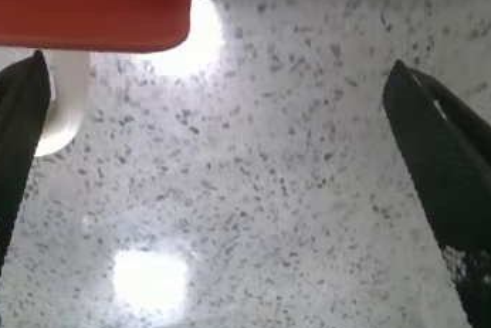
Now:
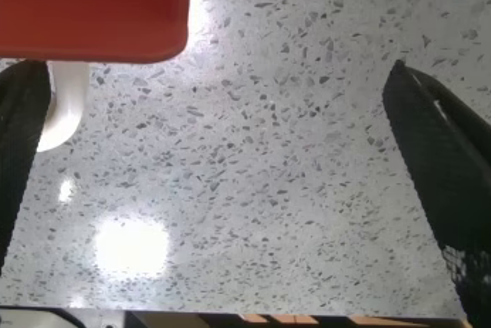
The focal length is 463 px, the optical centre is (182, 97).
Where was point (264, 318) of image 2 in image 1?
out of view
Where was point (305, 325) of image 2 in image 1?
out of view
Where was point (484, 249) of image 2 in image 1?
on the gripper
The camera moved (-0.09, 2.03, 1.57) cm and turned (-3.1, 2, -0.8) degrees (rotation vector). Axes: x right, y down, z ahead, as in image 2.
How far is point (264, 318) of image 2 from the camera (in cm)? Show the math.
Same point in image 1: out of view, so can't triangulate
Depth by eye ≈ 34.9 cm
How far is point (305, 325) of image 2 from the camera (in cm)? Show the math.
Same point in image 1: out of view, so can't triangulate
Depth by eye ≈ 35.1 cm
